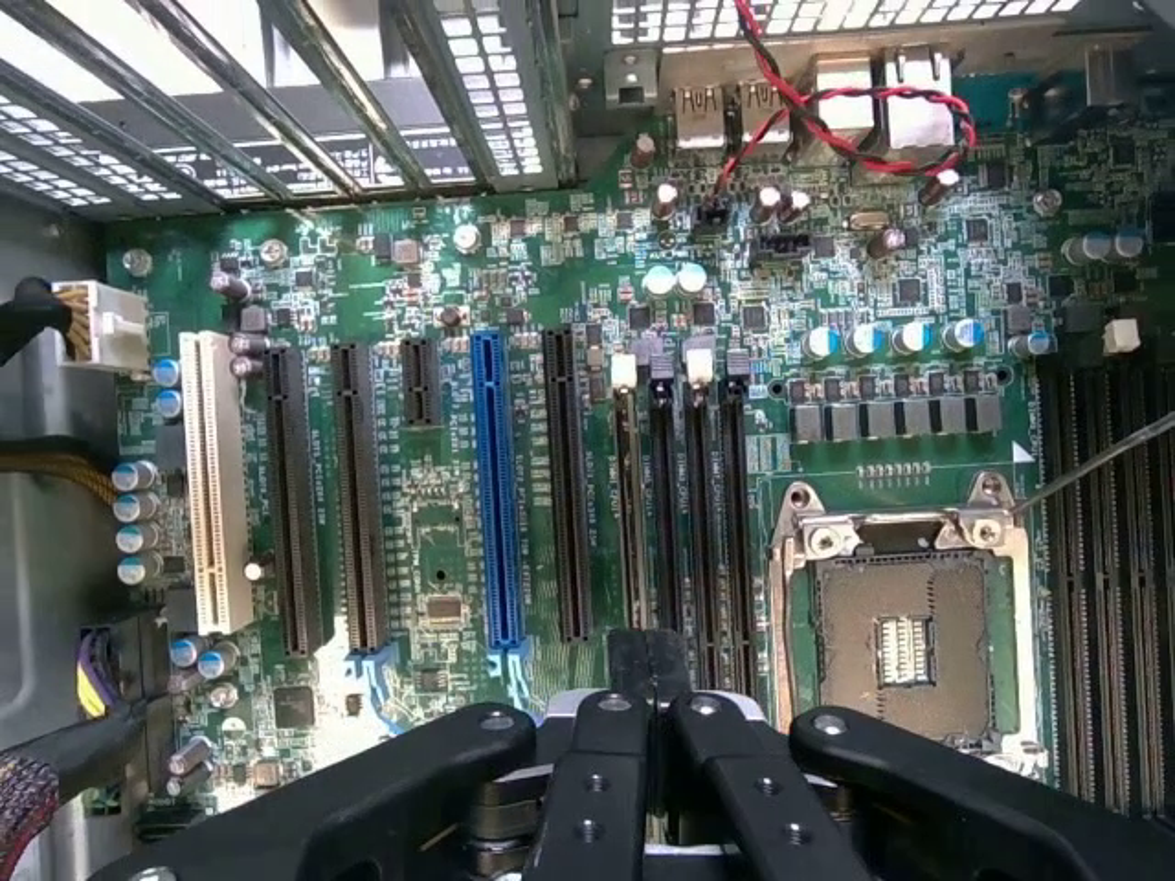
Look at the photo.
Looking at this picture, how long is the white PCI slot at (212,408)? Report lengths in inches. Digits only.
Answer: 3.3
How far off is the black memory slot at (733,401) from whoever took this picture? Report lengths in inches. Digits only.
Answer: 8.2
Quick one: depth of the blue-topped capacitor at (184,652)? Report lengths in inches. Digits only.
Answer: 8.3
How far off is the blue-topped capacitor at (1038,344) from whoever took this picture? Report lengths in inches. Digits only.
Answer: 8.1
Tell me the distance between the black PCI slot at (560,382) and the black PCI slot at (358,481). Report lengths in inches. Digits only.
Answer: 2.6
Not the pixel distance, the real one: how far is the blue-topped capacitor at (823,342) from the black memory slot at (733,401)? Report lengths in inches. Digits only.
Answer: 1.2
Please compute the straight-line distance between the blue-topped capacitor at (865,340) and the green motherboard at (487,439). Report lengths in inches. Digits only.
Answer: 4.4
